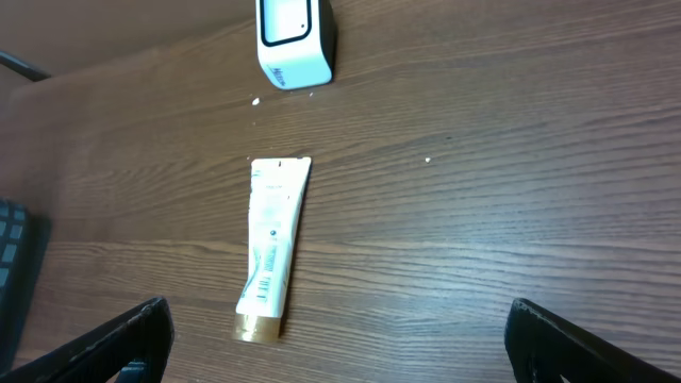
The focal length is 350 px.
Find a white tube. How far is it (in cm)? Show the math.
Location: (278, 173)
Edge pixels: (261, 341), (282, 158)
Size in the image = sqrt((282 - 261)^2 + (341 - 158)^2) = 184 px
Physical size: about 21.2 cm
Depth = focal length * physical size / size in the image = 350 * 21.2 / 184 = 40.3 cm
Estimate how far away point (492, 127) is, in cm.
35.9
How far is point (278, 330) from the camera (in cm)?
36.0
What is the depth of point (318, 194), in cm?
41.3
